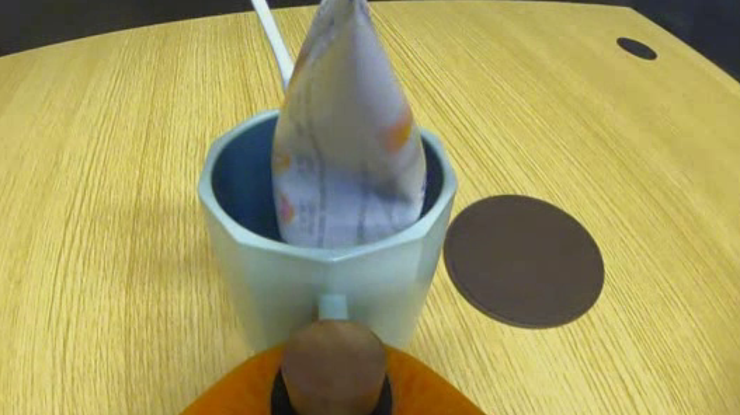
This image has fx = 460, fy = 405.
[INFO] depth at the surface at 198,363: 224 millimeters.
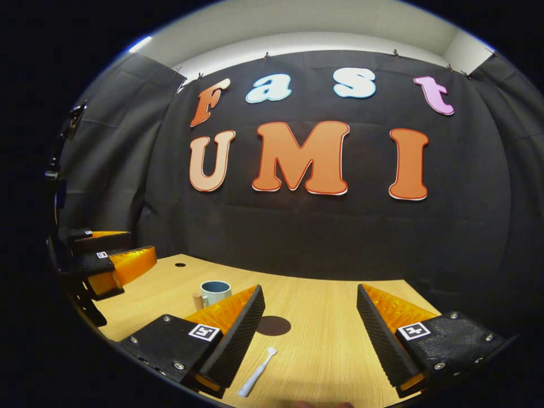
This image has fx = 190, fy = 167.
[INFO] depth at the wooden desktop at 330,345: 245 millimeters.
